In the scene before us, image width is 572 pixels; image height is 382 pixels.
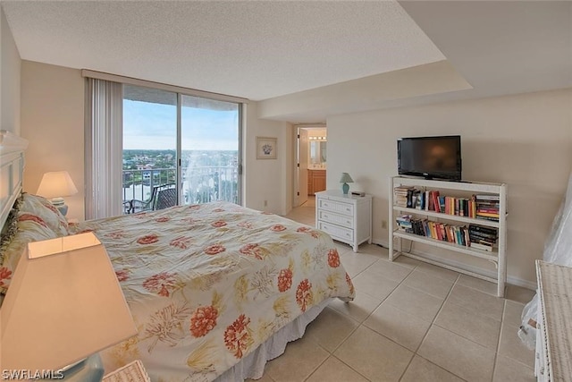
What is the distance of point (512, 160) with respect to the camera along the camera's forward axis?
107 inches

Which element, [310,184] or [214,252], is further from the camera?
[310,184]

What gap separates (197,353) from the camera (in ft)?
4.42

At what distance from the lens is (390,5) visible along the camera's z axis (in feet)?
5.41

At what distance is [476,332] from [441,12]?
2.18 metres

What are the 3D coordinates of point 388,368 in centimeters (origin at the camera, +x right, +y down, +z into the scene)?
(65, 113, 167)

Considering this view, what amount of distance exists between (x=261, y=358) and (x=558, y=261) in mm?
2355

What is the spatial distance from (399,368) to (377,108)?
3058mm

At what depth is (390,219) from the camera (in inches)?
131

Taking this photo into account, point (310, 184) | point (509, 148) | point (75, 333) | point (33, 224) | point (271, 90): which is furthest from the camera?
point (310, 184)

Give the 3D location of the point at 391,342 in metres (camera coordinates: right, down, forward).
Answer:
(0.77, 1.10, 1.90)

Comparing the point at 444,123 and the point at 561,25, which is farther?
the point at 444,123

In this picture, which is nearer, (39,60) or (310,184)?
(39,60)

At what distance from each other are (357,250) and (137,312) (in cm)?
296

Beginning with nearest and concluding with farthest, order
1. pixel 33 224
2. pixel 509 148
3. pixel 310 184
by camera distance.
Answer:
pixel 33 224, pixel 509 148, pixel 310 184

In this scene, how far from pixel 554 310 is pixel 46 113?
440 centimetres

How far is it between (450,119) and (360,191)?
1.52m

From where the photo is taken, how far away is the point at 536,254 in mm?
2625

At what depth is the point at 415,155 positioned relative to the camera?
124 inches

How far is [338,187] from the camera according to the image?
14.8 feet

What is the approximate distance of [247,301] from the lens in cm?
158

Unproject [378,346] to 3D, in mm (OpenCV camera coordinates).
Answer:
(658, 1106, 1858)

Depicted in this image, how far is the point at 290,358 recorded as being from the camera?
1.76m
